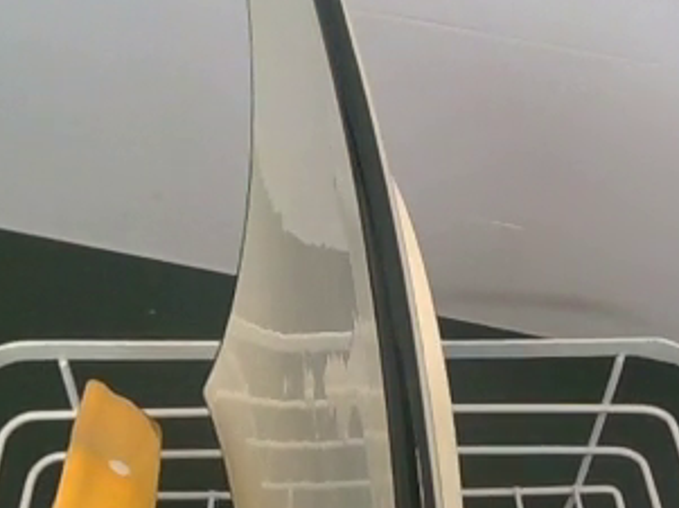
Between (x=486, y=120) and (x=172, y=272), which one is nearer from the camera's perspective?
(x=486, y=120)

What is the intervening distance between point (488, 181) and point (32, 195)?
0.923 feet

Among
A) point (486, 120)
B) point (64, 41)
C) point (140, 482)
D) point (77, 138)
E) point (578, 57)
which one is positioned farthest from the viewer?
point (77, 138)

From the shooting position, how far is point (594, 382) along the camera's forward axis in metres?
0.499

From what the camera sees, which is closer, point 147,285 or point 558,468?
point 558,468

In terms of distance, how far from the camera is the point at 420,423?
93mm

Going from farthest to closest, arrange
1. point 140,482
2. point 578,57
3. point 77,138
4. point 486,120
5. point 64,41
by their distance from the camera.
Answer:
1. point 77,138
2. point 64,41
3. point 486,120
4. point 578,57
5. point 140,482

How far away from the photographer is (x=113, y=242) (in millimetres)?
568

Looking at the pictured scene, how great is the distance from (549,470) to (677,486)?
0.229 feet

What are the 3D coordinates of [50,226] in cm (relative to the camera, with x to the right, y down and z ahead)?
(-18.1, -1.6, 57.4)

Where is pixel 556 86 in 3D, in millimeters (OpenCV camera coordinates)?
(102, -78, 416)

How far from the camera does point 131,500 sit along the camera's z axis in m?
0.238

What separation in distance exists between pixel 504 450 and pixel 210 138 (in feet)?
0.749

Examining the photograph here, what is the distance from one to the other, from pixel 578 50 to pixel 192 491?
0.925 feet

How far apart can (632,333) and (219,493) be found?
25.4 centimetres

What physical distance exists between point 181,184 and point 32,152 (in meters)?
0.091

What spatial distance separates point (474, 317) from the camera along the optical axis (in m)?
0.533

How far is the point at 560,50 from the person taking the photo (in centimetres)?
40.4

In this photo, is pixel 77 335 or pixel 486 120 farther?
pixel 77 335

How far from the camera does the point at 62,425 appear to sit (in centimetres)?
47.4

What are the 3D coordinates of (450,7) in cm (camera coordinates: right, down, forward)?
(5.0, -11.0, 40.5)

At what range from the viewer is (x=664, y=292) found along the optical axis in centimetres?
48.1

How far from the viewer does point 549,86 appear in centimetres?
41.7
